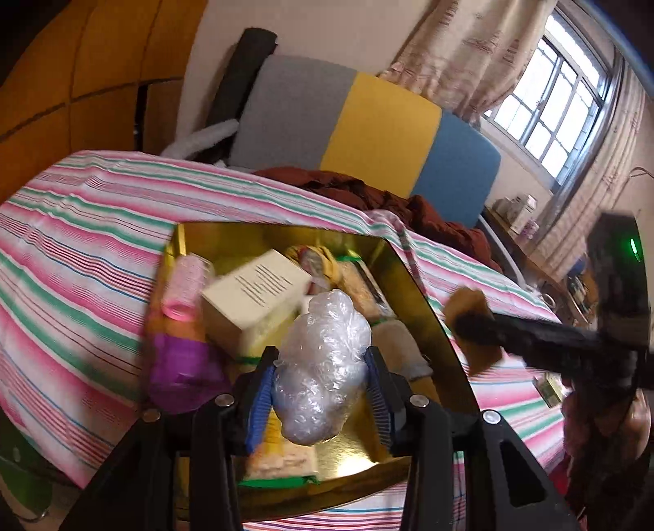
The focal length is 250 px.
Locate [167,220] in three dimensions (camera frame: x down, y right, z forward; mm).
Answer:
(-96, -227, 313)

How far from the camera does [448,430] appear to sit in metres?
0.06

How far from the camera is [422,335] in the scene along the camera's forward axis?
0.27m

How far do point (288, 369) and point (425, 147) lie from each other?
105.0cm

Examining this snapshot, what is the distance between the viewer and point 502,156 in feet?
3.38

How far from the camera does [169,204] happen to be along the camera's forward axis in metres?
0.34

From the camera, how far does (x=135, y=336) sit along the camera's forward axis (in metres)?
0.19

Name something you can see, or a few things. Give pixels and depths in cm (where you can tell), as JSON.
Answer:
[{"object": "pink container", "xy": [188, 286], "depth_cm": 21.1}, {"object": "gold tray", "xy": [407, 297], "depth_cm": 29.8}, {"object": "curtained window", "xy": [556, 106]}]

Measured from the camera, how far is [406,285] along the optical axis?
0.987ft

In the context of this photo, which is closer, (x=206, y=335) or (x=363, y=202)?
(x=206, y=335)

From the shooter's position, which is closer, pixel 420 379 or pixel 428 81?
pixel 420 379

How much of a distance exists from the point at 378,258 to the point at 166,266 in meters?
0.27

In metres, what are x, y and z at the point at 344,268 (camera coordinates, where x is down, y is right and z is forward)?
(-0.021, 0.030, 0.315)

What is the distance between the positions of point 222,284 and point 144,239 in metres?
0.18

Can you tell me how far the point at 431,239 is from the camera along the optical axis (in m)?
0.71

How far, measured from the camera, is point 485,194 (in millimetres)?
934

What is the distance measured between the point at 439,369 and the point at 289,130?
3.160ft

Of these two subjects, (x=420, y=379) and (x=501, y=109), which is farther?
(x=501, y=109)
